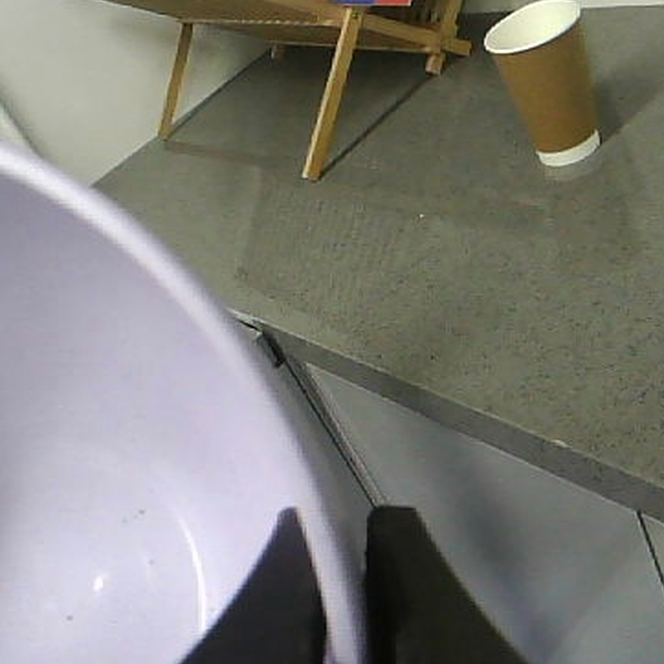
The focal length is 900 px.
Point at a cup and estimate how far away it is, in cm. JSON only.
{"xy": [538, 44], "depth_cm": 78.1}
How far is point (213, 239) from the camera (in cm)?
107.4
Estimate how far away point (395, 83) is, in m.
1.193
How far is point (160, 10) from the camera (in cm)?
125.6
